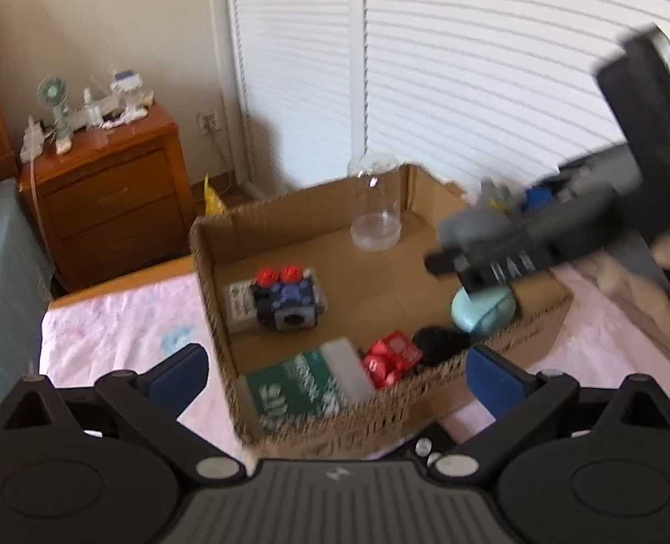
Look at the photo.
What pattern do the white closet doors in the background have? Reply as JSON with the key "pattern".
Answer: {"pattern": "horizontal slats"}
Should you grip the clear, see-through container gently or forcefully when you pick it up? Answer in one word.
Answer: Gently
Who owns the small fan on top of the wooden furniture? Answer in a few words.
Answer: Can't tell from the photo.
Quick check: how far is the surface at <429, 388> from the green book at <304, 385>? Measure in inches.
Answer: around 3.1 inches
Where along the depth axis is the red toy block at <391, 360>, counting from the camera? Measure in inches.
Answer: around 10.7 inches
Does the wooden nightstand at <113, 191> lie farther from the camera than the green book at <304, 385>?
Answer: yes
